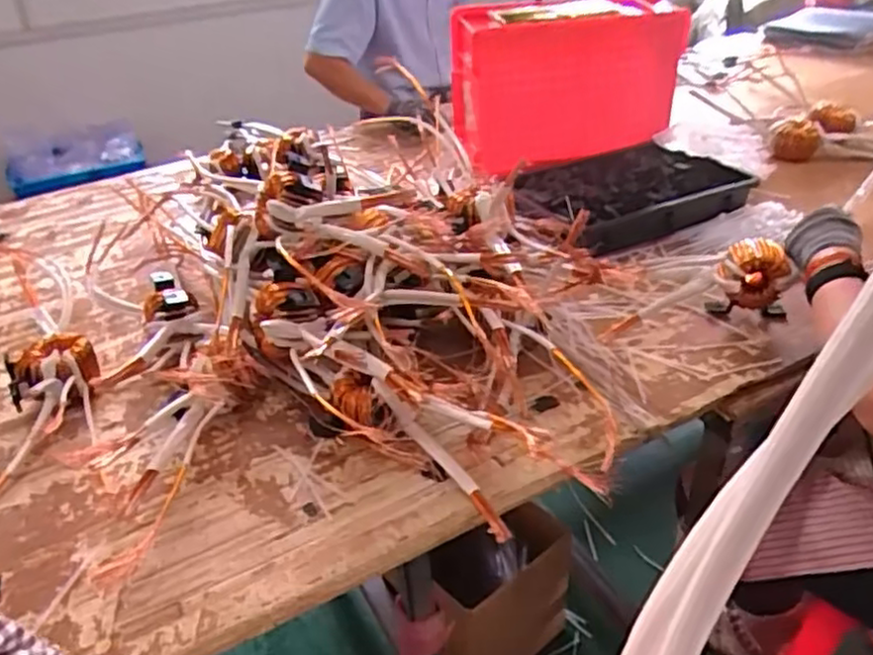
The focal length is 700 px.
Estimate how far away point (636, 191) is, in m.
1.166
